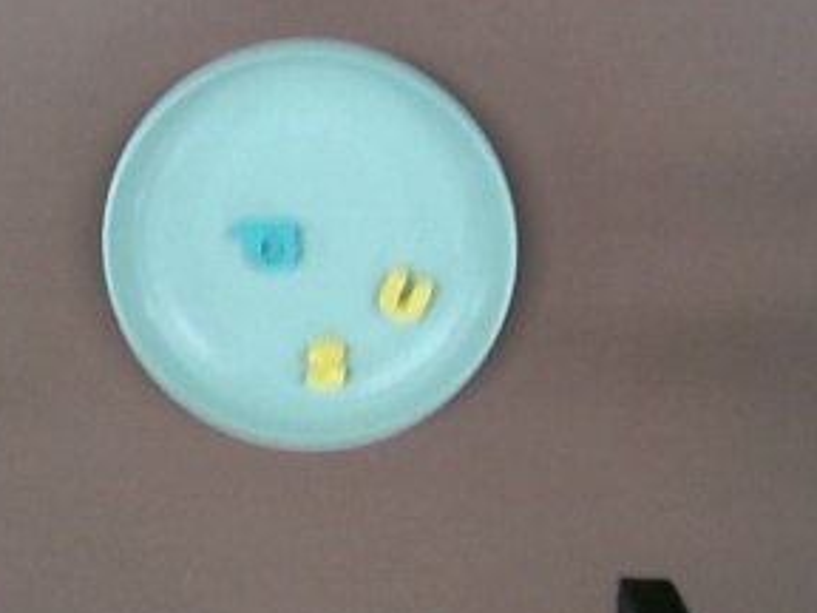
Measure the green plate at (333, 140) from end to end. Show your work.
Actual size ≈ 19.9 cm
Edge pixels: (103, 245), (514, 245)
Size in the image = 514 − 103 = 411 px
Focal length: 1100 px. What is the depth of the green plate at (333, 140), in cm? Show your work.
Depth = focal length × actual size / size in the image = 1100 × 19.9 / 411 = 53.3 cm
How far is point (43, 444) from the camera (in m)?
0.582
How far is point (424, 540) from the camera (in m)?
0.587
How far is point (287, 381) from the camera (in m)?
0.561
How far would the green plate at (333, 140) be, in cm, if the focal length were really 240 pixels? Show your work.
Depth = focal length × actual size / size in the image = 240 × 19.9 / 411 = 11.6 cm
